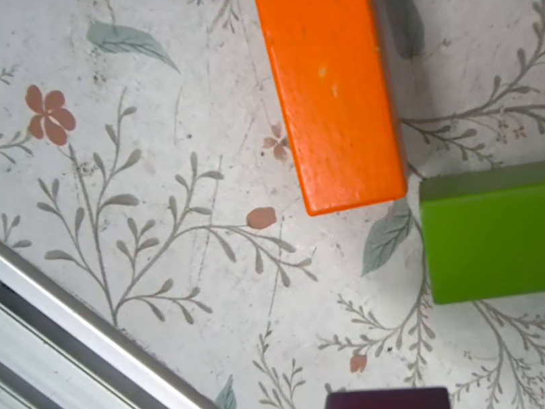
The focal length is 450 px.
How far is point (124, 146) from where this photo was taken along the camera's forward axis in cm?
17.6

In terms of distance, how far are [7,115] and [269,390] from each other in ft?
0.425

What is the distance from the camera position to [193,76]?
0.163 metres

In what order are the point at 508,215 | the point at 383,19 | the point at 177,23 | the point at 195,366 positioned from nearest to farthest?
the point at 508,215 → the point at 383,19 → the point at 177,23 → the point at 195,366

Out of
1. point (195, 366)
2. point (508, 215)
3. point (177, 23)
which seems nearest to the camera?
point (508, 215)

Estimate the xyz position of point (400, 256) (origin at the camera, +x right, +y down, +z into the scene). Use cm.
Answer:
(4.5, 1.7, 15.3)

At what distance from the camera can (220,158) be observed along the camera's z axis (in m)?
0.166

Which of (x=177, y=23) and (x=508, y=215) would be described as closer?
(x=508, y=215)

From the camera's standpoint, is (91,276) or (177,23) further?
(91,276)

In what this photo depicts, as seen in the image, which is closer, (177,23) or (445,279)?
(445,279)

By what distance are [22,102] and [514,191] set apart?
0.166 meters

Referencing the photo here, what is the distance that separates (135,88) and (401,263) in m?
0.106

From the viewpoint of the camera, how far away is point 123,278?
0.189 metres

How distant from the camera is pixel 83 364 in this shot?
0.206 metres

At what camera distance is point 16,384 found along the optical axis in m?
0.220

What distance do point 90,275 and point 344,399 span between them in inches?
4.92

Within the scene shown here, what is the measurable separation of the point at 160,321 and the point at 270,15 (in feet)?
0.383

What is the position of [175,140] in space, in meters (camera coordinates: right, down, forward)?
(-0.031, -0.021, 0.170)

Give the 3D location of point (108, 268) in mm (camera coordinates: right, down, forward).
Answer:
(-57, 22, 190)

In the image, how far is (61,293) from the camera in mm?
199

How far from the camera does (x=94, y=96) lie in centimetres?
17.6

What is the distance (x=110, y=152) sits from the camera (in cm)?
17.9

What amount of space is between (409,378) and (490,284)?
61 mm
